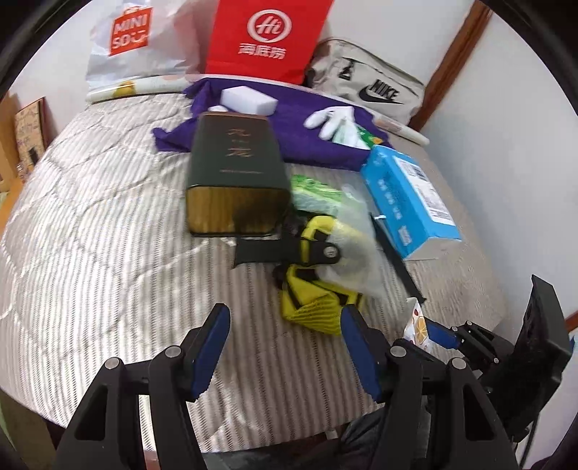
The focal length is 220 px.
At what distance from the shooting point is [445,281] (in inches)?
10.39

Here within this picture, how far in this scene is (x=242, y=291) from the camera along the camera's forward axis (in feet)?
0.576

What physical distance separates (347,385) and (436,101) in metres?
0.899

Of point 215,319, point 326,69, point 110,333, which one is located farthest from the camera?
point 326,69

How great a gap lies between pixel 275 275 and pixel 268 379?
3.40 inches

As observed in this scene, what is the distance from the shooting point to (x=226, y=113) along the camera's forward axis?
19.5cm

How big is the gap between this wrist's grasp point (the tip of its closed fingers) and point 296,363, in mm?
60

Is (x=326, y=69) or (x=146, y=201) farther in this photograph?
(x=326, y=69)

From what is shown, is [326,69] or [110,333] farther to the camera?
[326,69]

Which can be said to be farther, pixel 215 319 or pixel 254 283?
pixel 254 283

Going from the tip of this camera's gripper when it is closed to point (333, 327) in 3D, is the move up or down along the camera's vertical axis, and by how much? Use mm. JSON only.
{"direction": "down", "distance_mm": 24}

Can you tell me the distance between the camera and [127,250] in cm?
15.9

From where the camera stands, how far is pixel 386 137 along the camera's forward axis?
0.369 m

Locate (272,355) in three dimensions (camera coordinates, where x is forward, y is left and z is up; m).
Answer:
(0.157, 0.010, -0.080)

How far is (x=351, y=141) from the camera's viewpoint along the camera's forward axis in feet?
1.010

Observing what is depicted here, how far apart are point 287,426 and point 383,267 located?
0.621 feet

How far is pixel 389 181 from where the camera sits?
25.4 cm

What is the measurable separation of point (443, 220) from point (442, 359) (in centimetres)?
17.2

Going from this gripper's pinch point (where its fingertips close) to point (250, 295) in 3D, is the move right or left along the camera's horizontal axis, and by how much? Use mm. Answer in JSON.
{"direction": "left", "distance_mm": 28}

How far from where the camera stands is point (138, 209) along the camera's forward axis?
7.15 inches

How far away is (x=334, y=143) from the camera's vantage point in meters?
0.268

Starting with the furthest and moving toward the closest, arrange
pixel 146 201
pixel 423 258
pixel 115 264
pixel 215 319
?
pixel 423 258, pixel 146 201, pixel 115 264, pixel 215 319

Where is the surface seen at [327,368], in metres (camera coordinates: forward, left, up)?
(0.162, -0.035, -0.097)

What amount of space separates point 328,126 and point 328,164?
0.078 m

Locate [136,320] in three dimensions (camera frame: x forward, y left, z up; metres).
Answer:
(0.136, 0.114, -0.054)

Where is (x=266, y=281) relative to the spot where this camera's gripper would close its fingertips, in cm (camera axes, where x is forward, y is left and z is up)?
(5.6, 1.6, 0.9)

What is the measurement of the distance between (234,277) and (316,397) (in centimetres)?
12.0
